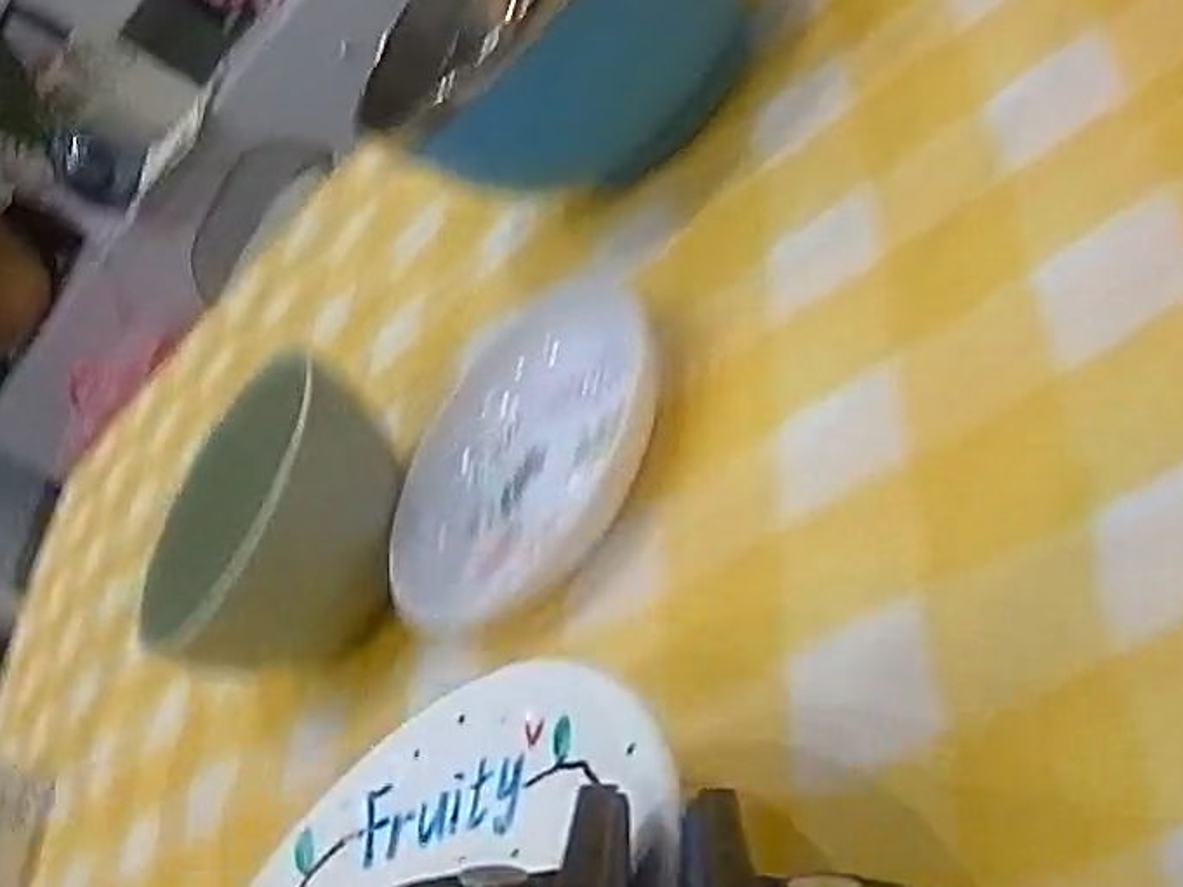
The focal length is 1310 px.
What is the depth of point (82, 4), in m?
1.889
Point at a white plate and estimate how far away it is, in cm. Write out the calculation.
Pixel: (520, 478)
Endpoints: (421, 629), (634, 299)
Size in pixels = sqrt((634 - 421)^2 + (629 - 299)^2) = 393 px
Actual size: about 9.2 cm
Distance = focal length * actual size / size in pixels = 1310 * 9.2 / 393 = 30.7 cm
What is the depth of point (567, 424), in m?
0.315
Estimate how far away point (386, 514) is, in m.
0.333
